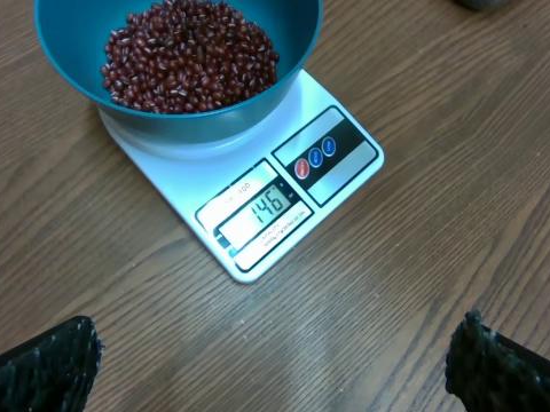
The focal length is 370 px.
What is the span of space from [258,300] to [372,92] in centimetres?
20.6

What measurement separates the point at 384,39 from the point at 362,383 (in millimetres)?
300

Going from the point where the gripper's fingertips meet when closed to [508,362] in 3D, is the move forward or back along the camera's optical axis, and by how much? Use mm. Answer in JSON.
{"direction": "back", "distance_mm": 21}

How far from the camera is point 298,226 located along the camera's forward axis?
267 millimetres

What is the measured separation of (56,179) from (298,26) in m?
0.213

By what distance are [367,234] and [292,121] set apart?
10.4 cm

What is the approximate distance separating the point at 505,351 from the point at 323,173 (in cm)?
21.2

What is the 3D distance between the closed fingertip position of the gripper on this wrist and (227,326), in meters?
0.171

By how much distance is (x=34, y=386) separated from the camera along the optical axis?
73 millimetres

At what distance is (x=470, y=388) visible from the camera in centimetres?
8.9

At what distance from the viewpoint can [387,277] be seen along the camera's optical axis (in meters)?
0.273

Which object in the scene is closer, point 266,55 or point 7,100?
point 266,55

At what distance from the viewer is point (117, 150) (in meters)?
0.298

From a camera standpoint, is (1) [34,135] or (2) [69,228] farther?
(1) [34,135]

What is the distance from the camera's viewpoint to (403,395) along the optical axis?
0.808 ft

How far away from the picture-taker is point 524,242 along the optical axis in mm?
287

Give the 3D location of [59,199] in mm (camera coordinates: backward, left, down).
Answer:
(-281, 162, -5)

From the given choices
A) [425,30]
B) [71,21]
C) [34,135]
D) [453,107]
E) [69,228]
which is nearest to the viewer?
[71,21]

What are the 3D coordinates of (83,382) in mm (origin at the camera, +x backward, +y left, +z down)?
(-90, 46, 43)

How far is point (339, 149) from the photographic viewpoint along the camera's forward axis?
0.287 metres

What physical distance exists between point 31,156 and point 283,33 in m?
0.217

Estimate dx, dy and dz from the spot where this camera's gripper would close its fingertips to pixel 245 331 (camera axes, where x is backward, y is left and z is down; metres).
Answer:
(-0.160, 0.021, 0.052)

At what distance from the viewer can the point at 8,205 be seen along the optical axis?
0.911 feet

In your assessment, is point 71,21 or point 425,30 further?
point 425,30

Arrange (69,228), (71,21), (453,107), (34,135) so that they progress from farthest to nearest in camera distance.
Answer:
1. (453,107)
2. (34,135)
3. (69,228)
4. (71,21)

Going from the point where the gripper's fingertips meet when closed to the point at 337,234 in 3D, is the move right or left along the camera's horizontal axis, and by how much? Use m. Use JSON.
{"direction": "right", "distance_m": 0.047}

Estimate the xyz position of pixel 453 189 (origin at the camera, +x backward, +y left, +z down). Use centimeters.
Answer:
(-30.0, -14.6, -1.4)
